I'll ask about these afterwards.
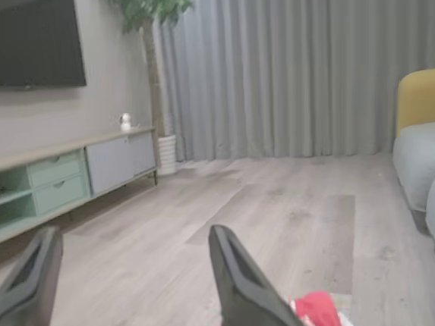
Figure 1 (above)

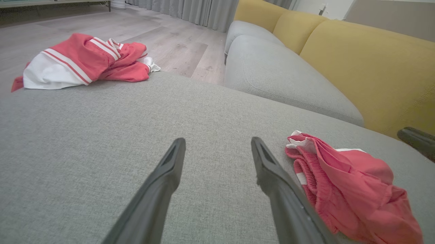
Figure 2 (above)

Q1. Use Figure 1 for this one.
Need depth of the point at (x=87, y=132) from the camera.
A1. 2.77 m

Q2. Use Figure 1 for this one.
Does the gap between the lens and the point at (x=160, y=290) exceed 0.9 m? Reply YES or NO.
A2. YES

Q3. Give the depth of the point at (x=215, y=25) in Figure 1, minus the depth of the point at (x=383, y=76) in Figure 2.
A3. 3.19 m

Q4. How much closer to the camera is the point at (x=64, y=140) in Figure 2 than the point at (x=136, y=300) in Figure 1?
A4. 1.11 m

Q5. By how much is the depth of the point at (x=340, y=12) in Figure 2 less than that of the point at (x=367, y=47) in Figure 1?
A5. 2.02 m

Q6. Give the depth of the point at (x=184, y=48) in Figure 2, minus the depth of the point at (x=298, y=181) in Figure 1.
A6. -1.08 m

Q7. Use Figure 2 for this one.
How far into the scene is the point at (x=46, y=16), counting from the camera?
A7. 1.54 m

